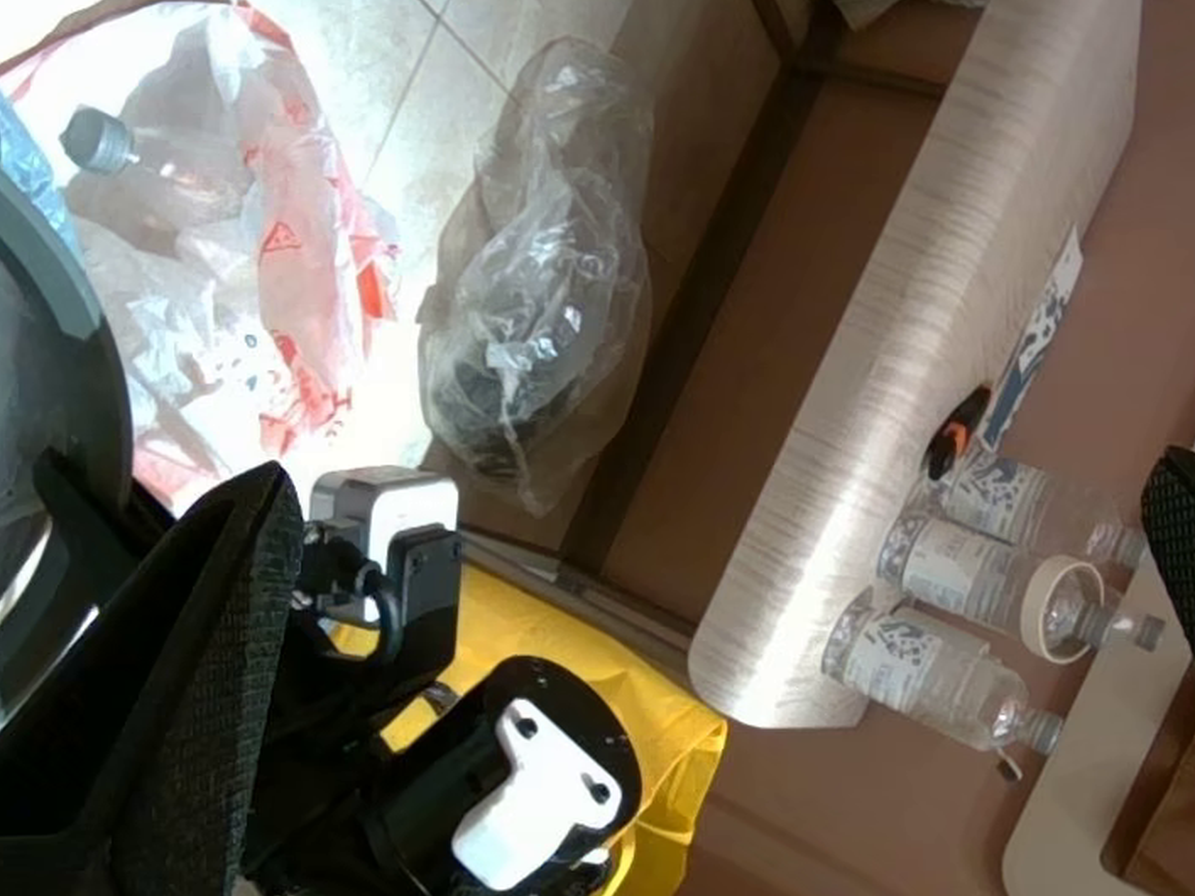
<question>Tell me the actual length of the trash bag @ [531, 349]. (Unit: millimetres)</question>
<answer>368</answer>
<question>What's the camera's distance to the trash bag @ [531, 349]? (Unit: millimetres)</question>
<answer>843</answer>
